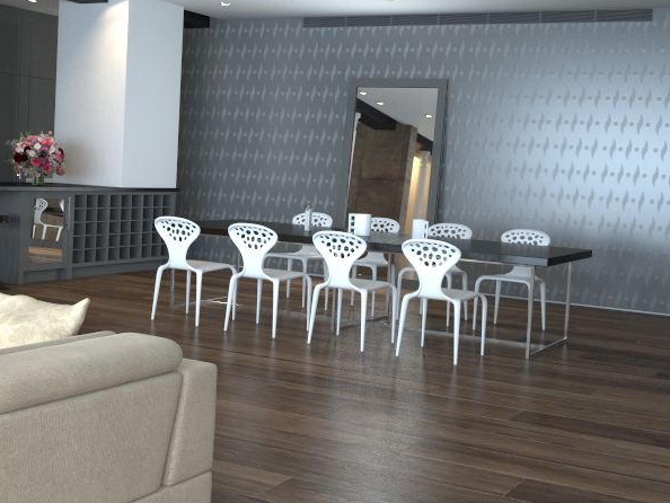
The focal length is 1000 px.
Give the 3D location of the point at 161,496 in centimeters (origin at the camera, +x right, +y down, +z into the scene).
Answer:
(-56, 79, 326)

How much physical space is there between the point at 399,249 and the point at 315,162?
437 cm

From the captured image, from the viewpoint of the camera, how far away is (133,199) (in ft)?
36.4

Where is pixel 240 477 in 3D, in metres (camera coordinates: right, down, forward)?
(-0.38, 0.92, 4.12)

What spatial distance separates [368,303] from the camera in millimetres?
9498

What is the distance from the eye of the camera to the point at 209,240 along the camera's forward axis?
1238 centimetres

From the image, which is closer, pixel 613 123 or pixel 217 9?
pixel 613 123

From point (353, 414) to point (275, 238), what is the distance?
234 centimetres

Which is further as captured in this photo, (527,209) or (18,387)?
(527,209)

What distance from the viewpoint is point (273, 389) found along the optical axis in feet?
18.8

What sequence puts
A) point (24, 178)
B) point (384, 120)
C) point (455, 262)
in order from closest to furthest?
point (455, 262), point (384, 120), point (24, 178)

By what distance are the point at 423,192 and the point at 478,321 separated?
248 centimetres

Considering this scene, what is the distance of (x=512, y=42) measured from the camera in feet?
34.0

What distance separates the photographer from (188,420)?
3.35 m

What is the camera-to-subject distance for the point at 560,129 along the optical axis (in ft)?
33.4

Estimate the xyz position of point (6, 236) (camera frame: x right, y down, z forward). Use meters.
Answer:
(-3.14, -0.15, 9.64)

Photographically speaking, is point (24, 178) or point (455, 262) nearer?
point (455, 262)

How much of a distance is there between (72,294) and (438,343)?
3.53m

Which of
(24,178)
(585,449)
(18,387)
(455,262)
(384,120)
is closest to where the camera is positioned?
(18,387)

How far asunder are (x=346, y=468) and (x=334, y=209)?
7.34 meters

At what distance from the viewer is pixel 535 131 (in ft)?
33.8

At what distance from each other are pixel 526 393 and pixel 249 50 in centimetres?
716

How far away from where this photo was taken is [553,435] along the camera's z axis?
5.01 metres
